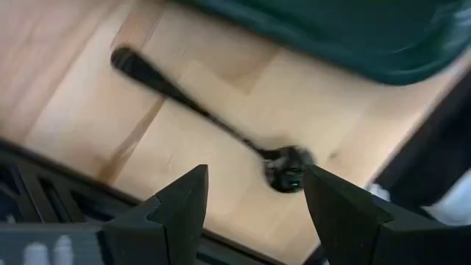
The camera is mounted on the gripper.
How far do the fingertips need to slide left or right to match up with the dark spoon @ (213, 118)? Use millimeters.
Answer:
left 27 mm
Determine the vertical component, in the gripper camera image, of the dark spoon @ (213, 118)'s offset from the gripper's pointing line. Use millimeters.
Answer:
up 8 mm
